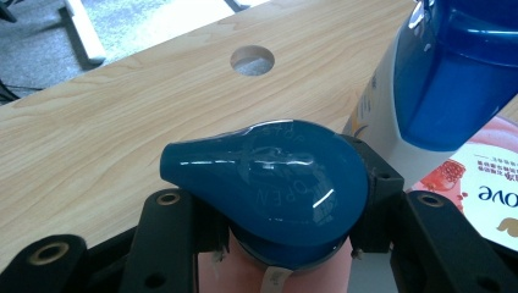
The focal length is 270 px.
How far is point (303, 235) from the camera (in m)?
0.069
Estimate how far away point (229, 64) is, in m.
0.296
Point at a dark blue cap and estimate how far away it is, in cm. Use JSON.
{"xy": [275, 183], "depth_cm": 7.1}
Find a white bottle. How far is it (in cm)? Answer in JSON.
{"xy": [441, 79], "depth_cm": 7.5}
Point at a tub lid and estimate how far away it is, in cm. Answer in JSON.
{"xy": [483, 183], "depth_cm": 14.8}
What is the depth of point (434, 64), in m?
0.074
